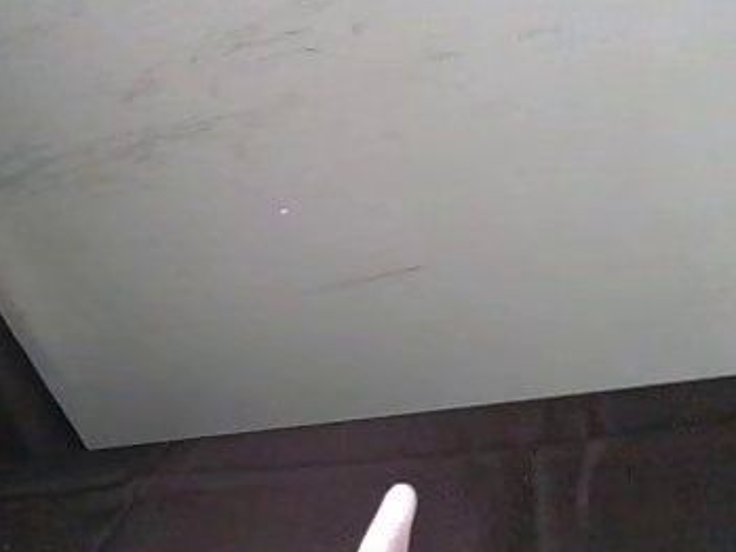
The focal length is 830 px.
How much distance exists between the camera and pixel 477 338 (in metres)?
0.821

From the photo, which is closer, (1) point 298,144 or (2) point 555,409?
(2) point 555,409

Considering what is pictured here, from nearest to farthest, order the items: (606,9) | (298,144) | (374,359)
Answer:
1. (606,9)
2. (298,144)
3. (374,359)

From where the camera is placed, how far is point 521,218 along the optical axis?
2.446 feet

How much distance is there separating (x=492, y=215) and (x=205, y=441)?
341 mm

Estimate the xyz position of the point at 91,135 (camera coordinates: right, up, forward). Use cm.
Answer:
(-27.4, 13.9, 80.1)

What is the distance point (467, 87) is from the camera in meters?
0.697

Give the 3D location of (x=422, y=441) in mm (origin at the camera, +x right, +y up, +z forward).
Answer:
(30, -94, 475)

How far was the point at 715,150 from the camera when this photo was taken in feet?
2.233

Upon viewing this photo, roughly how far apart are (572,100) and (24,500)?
0.516 m

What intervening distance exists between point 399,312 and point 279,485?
14.36 inches

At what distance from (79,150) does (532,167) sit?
1.437 feet

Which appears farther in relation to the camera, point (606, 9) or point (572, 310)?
point (572, 310)

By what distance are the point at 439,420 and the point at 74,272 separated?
557 mm

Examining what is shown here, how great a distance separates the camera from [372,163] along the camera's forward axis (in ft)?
2.460

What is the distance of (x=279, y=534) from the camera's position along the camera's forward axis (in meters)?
0.445

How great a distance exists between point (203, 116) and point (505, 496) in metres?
0.483

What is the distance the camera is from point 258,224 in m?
0.809

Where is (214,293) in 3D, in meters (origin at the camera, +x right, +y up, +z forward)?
(-0.163, -0.019, 0.864)

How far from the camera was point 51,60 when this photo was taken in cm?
76.7

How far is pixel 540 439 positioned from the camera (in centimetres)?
44.5

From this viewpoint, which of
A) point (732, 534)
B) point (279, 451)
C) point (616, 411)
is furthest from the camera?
point (279, 451)
